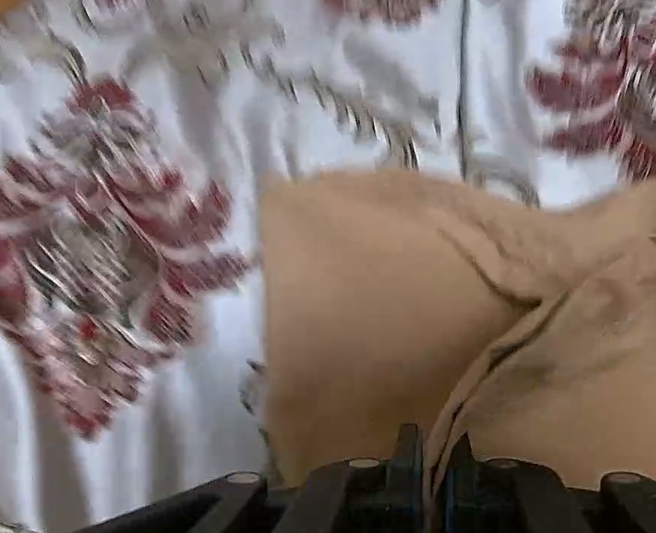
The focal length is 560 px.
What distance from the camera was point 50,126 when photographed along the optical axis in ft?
0.938

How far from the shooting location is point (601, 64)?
0.264 meters

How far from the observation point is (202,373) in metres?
0.245

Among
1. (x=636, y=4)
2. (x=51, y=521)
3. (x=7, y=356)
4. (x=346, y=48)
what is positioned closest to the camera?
(x=51, y=521)

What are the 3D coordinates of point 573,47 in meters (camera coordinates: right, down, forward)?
(0.133, -0.127, 0.275)

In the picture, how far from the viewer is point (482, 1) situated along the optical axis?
1.038 feet

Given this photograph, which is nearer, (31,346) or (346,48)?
(31,346)

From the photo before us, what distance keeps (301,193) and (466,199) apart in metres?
0.066

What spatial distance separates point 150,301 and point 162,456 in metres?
0.076

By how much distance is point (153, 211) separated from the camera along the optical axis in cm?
28.3

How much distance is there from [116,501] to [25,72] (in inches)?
9.99

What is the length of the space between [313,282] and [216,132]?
0.468 feet

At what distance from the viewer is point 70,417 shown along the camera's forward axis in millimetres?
225

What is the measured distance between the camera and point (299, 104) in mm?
317

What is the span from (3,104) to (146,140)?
10.0 centimetres

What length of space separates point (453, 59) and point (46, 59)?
252 mm

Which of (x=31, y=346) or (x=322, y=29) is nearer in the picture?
(x=31, y=346)

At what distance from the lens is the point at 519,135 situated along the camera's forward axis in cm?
26.0

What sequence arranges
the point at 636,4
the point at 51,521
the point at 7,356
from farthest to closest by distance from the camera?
1. the point at 636,4
2. the point at 7,356
3. the point at 51,521

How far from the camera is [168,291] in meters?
0.268

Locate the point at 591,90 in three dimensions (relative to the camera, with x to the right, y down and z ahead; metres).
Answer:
(0.135, -0.096, 0.261)

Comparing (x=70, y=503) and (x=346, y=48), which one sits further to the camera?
(x=346, y=48)

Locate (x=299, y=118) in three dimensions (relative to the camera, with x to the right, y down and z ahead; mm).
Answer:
(-18, -84, 311)
